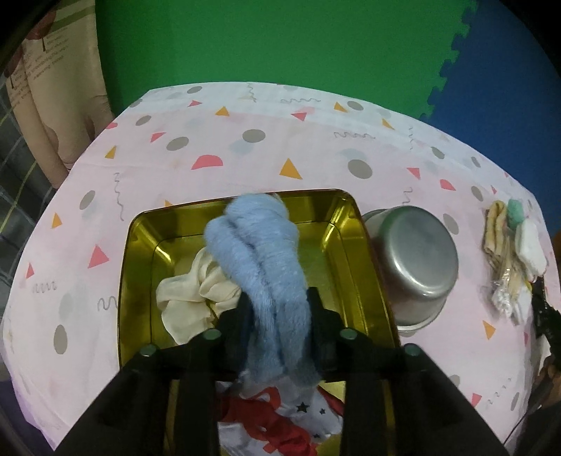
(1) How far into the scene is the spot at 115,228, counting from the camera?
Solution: That's 189 mm.
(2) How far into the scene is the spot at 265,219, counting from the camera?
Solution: That's 124 mm.
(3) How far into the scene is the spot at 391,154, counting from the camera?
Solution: That's 269 mm.
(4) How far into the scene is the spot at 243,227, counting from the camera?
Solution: That's 122 mm.
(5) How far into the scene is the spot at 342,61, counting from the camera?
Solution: That's 290 mm.
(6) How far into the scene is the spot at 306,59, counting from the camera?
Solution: That's 303 mm.
